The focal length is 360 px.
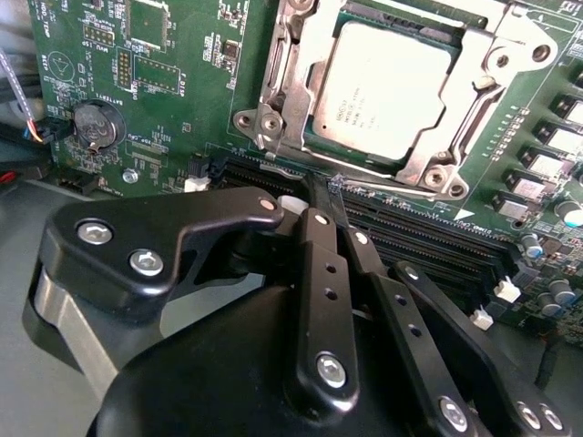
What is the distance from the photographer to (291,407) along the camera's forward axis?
6.2 cm

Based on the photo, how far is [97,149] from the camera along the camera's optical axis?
169mm

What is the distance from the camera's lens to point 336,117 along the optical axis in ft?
0.448

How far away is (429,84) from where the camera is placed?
12.4 centimetres

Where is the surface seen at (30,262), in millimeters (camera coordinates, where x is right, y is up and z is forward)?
(-109, -19, 149)

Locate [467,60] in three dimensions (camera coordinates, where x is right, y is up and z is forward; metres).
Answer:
(0.059, 0.052, 0.119)

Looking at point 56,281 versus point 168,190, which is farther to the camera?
point 168,190

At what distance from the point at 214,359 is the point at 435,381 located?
4.3 cm

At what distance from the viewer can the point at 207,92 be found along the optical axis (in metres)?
0.149

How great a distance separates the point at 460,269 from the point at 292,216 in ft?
0.319

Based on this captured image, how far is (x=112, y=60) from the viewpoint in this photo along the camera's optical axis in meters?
0.150

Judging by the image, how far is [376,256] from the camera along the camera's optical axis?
0.120 metres

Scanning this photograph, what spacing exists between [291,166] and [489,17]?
0.289ft

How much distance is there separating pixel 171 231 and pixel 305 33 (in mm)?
84

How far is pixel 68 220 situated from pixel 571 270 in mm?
195

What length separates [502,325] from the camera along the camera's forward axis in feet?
0.613

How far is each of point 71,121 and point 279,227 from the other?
0.126 m

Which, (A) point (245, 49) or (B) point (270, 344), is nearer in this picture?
(B) point (270, 344)

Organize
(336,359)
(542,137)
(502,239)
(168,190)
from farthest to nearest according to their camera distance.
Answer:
(168,190) > (502,239) > (542,137) > (336,359)

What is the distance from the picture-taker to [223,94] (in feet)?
0.487

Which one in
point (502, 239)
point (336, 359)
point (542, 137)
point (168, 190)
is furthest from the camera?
point (168, 190)

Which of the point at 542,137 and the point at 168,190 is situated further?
the point at 168,190

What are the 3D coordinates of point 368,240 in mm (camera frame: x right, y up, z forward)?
(27, -8, 125)
